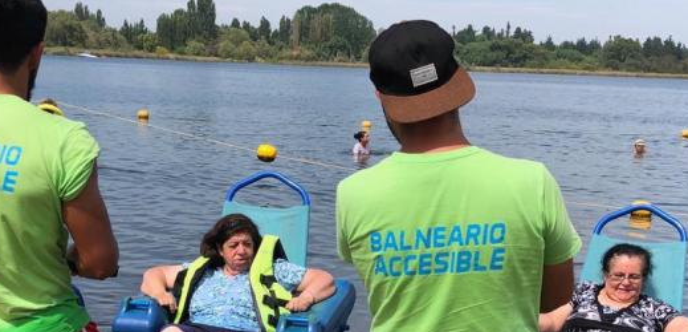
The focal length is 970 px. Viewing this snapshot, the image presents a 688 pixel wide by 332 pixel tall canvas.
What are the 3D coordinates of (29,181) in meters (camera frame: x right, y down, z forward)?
(-0.74, 0.04, 2.27)

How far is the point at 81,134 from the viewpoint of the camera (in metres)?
2.29

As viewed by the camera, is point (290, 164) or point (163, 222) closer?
point (163, 222)

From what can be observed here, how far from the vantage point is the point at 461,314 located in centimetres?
238

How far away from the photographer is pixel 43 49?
8.21 ft

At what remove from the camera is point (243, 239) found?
548cm

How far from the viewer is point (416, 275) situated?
7.81 feet

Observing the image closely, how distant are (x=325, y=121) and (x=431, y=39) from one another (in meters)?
32.6

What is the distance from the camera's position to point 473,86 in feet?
7.67

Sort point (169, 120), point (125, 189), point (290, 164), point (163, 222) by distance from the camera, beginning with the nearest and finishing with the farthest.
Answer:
point (163, 222) < point (125, 189) < point (290, 164) < point (169, 120)

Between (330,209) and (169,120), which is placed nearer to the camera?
(330,209)

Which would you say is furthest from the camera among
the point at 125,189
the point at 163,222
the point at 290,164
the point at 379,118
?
the point at 379,118

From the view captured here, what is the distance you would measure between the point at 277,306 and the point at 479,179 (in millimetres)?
3148

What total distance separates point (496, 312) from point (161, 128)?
84.3ft

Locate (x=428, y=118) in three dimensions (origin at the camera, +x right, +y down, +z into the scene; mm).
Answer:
(201, -111, 2312)

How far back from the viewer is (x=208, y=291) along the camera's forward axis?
542cm

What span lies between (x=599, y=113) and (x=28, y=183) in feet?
153

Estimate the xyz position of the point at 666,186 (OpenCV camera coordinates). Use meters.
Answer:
(6.37, 0.41, 19.46)

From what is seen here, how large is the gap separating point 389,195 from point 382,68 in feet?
1.02

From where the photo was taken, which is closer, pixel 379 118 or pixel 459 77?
pixel 459 77

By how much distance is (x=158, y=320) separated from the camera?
5.13 m

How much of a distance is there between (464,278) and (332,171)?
54.6ft

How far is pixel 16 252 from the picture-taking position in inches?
92.7
